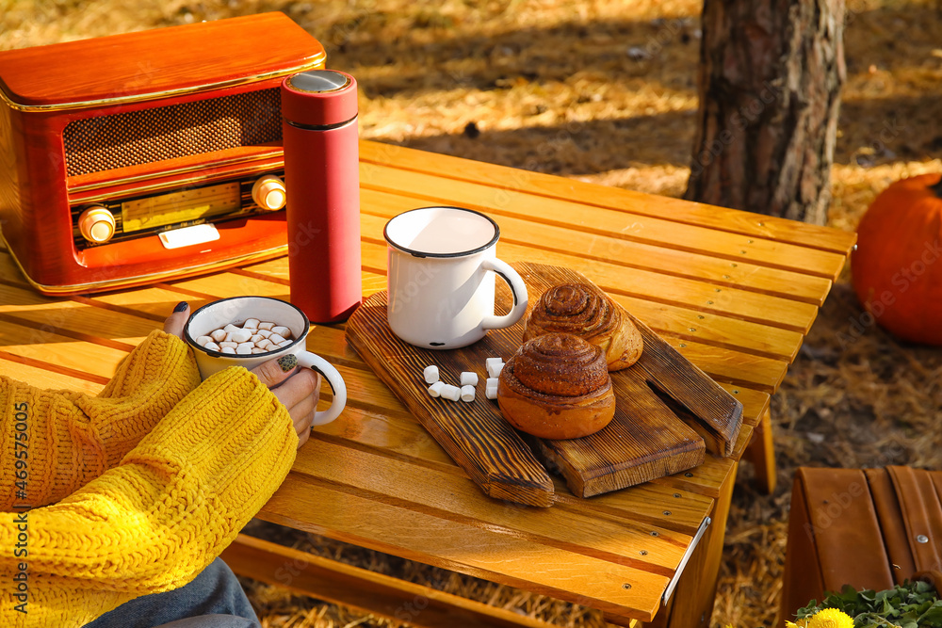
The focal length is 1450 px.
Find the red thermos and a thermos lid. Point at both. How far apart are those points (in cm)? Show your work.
Red thermos: pixel (323, 192), depth ≈ 123.4 cm
Thermos lid: pixel (318, 98), depth ≈ 118.9 cm
Difference in the image plane ≈ 7.4 cm
Depth difference = 123.4 − 118.9 = 4.5 cm
Distance = √(difference in the image plane² + depth difference²) = √(7.4² + 4.5²) = 8.7 cm
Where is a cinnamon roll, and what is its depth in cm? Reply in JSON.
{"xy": [557, 388], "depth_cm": 109.6}
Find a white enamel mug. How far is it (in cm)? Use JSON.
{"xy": [252, 361], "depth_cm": 111.2}
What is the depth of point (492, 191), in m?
1.549
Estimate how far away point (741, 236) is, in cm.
148.9
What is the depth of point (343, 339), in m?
1.280
